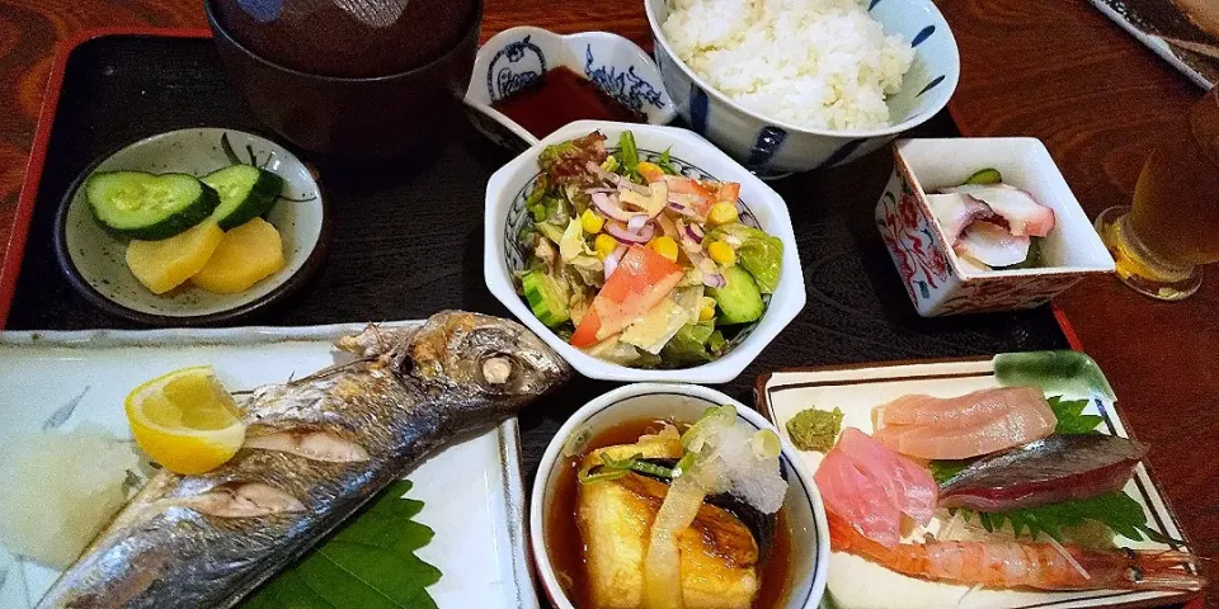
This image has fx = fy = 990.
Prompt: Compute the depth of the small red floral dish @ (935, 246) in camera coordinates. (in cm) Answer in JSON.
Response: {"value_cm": 39.3}

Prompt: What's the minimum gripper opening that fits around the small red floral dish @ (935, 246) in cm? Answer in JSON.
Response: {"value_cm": 7.6}

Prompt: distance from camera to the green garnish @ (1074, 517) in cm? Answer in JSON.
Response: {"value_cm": 37.1}

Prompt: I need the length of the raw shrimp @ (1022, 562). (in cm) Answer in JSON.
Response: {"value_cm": 13.2}

